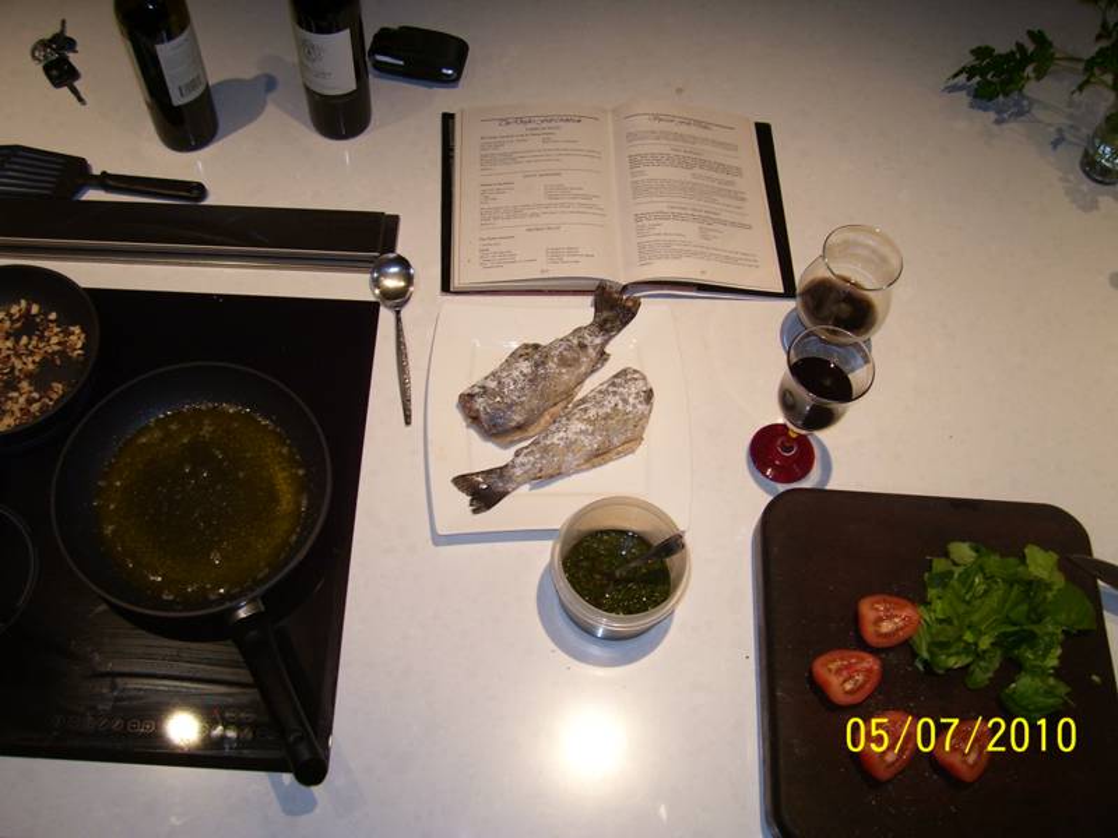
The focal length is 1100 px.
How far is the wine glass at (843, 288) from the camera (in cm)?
121.3
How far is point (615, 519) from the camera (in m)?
1.07
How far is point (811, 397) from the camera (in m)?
1.09
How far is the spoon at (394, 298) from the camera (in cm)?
124.0
